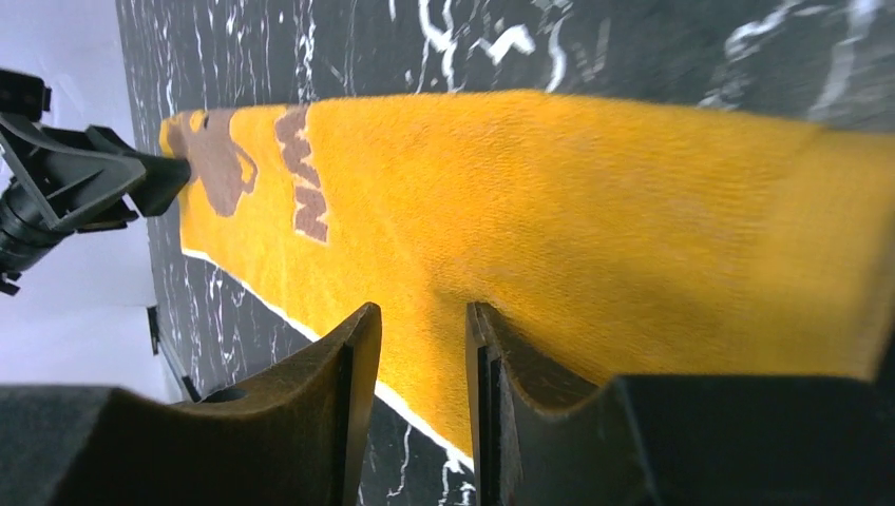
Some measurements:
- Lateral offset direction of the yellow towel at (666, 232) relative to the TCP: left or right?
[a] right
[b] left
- a
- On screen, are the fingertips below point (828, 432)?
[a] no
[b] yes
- a
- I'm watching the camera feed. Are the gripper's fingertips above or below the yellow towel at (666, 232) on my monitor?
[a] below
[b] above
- a
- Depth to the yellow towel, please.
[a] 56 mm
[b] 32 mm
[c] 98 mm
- c
